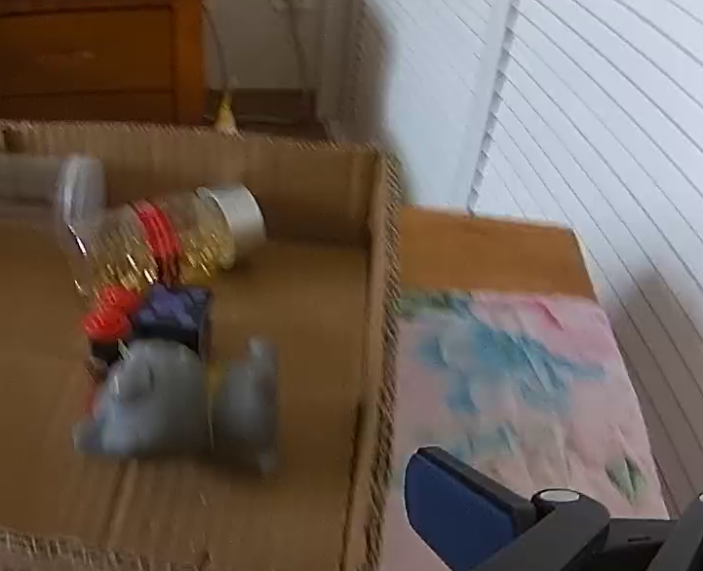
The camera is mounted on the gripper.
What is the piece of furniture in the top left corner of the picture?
It is a brown wooden piece of furniture with drawers.
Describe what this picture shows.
An open cardboard box holds a grey figure, clear containers and a few small colourful items, next to a surface covered with pink floral fabric, with part of a gripper at the lower right.
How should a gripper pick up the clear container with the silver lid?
Grip gently around its sides.
Depth reading at the point at (63, 31)? I need it in inches. Round it. Tell me briefly.
That's 40 inches.
